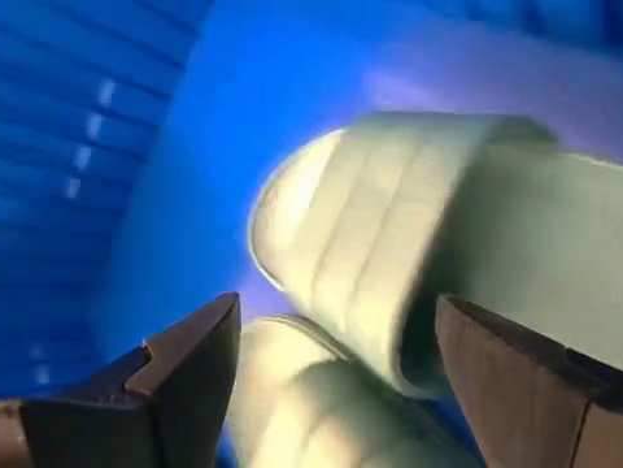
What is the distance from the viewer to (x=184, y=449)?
0.07 metres

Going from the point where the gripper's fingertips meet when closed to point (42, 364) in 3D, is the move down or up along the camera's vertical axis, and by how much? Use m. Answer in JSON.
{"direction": "down", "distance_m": 0.089}

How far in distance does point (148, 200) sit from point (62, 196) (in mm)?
69

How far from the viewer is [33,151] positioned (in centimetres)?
31.2

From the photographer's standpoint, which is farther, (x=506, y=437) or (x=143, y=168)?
(x=143, y=168)

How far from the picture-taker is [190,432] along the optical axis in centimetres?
7.0

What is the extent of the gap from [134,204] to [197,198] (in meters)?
0.09

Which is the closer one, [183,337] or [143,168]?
[183,337]

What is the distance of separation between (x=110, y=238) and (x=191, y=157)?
127 millimetres

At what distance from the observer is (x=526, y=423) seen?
71 millimetres

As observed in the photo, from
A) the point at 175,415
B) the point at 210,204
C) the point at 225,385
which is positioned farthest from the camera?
the point at 210,204

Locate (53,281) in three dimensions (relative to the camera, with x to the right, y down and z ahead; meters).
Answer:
(-0.233, 0.043, 0.372)

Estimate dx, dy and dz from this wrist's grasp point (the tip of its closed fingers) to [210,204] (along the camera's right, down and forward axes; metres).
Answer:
(-0.080, -0.041, 0.192)

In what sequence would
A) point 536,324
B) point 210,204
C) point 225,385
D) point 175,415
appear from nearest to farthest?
point 175,415, point 225,385, point 536,324, point 210,204

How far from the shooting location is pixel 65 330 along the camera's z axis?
1.226 ft

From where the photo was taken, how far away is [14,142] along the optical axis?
0.988 ft

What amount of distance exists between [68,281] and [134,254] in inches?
3.09

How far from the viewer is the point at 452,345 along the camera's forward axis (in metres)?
0.10

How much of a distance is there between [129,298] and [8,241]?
106mm

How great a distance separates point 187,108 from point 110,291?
17.9 cm

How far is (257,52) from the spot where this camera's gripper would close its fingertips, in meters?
0.23

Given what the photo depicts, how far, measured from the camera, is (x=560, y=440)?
0.207 ft

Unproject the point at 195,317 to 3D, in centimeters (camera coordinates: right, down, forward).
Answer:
(-2.4, 1.8, 8.7)

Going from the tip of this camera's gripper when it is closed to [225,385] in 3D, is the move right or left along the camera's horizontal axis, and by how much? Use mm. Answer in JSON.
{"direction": "left", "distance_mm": 26}

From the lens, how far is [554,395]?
0.210 ft

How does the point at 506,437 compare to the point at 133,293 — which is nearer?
the point at 506,437

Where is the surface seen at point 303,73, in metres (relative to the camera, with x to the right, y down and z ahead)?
(-0.005, -0.099, 0.259)
